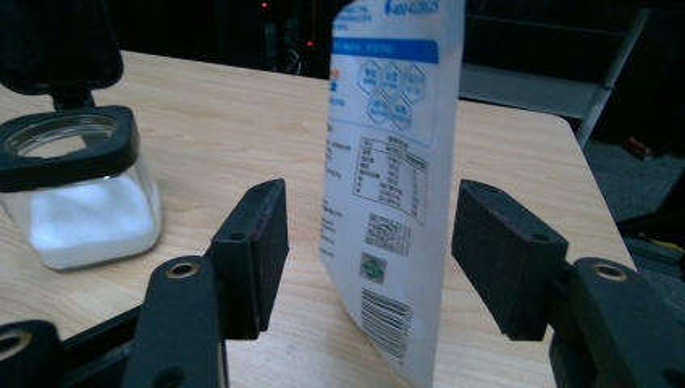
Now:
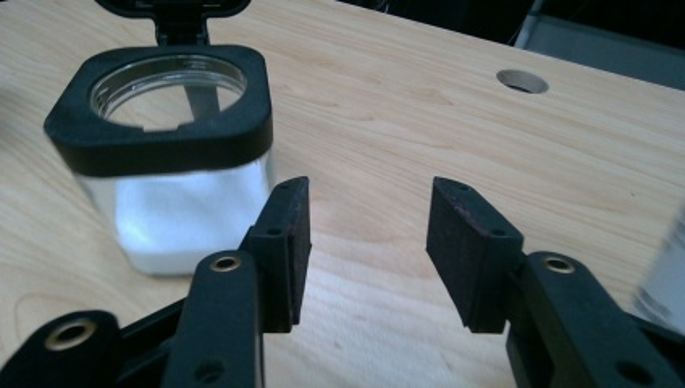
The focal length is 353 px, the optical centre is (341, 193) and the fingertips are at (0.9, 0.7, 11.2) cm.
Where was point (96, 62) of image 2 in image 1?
[7, 125]
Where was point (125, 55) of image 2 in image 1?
[30, 119]
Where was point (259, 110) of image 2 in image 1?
[123, 139]
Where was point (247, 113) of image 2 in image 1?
[115, 142]
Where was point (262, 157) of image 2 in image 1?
[129, 169]
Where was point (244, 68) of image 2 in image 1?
[116, 118]
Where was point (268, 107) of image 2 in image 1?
[129, 136]
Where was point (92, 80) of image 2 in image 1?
[4, 135]
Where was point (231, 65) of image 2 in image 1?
[108, 117]
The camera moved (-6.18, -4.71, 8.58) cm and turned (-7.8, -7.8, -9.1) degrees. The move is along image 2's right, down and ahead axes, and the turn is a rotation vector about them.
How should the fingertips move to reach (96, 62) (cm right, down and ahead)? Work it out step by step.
Match in image 1: (7, 125)
Lens distortion: small
Corrected for the turn = (7, 125) rotated by (7.8, 7.8, 9.1) degrees = (93, 38)
Shift in y = 38 - 62 = -24 px
Pixels from centre = 38 - 193 = -155 px
Depth = (focal length * move down - pixels from centre * move ahead) / shift = (353 * (-4.71) - (-155) * 8.58) / (-24) = (-1662.63 - (-1329.9)) / (-24) = -332.73 / (-24) = 13.9 cm
Right of the camera = (x - centre x) * depth / focal length = (96 - 341) * 13.9 / 353 = -9.6 cm
Down from the camera = (y - centre y) * depth / focal length = (62 - 193) * 13.9 / 353 = -5.2 cm
From the fingertips = (right, down, depth) - fingertips = (-9.6, -5.2, 13.9) - (0.9, 0.7, 11.2) = (-10.5, -5.9, 2.7) cm
Would closing now pinch that exact spot? no
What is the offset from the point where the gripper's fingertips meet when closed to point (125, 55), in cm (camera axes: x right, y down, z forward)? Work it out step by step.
Match in image 1: (30, 119)
Lens distortion: small
Corrected for the turn = (30, 119) rotated by (7.8, 7.8, 9.1) degrees = (113, 35)
Shift in y = 35 - 55 = -20 px
Pixels from centre = 35 - 193 = -158 px
Depth = (focal length * move down - pixels from centre * move ahead) / shift = (353 * (-4.71) - (-158) * 8.58) / (-20) = (-1662.63 - (-1355.64)) / (-20) = -306.99 / (-20) = 15.3 cm
Right of the camera = (x - centre x) * depth / focal length = (125 - 341) * 15.3 / 353 = -9.4 cm
Down from the camera = (y - centre y) * depth / focal length = (55 - 193) * 15.3 / 353 = -6.0 cm
From the fingertips = (right, down, depth) - fingertips = (-9.4, -6.0, 15.3) - (0.9, 0.7, 11.2) = (-10.3, -6.7, 4.1) cm
Would closing now pinch that exact spot? no
